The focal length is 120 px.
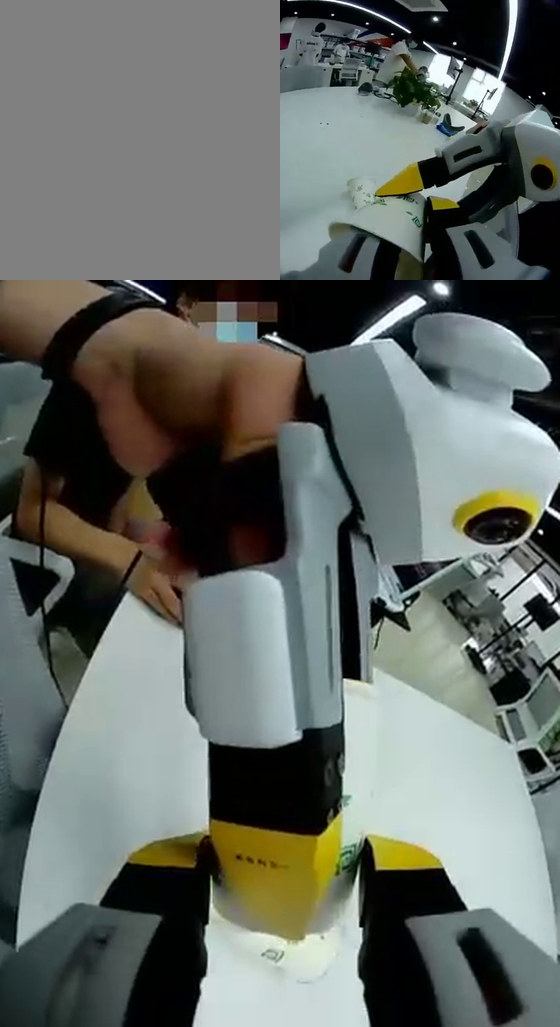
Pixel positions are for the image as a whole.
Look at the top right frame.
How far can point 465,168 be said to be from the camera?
0.318ft

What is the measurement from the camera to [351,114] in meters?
0.570

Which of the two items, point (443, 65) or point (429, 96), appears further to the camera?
point (443, 65)

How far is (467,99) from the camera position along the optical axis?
494.0 centimetres

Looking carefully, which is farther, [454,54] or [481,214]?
[454,54]

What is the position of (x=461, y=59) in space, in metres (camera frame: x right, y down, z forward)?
(1.966, -3.647, 4.552)

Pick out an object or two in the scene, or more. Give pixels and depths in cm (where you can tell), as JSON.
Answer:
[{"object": "tilted paper cup", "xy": [390, 224], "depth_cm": 6.4}, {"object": "smaller cup", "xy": [361, 191], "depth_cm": 22.6}, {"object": "table", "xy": [293, 157]}]

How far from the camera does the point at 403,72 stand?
2.524 feet

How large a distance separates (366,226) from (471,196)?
0.380 feet

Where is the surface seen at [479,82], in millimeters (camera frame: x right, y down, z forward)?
(2621, -2489, 4533)

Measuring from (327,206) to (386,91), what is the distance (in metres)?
1.168

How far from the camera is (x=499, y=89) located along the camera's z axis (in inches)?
164.11

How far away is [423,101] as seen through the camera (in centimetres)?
82.0

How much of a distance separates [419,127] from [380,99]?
0.436 m

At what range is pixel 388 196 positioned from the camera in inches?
3.89

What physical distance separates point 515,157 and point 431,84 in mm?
804

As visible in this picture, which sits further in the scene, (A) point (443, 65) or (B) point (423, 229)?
(A) point (443, 65)

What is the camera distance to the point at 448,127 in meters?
0.824
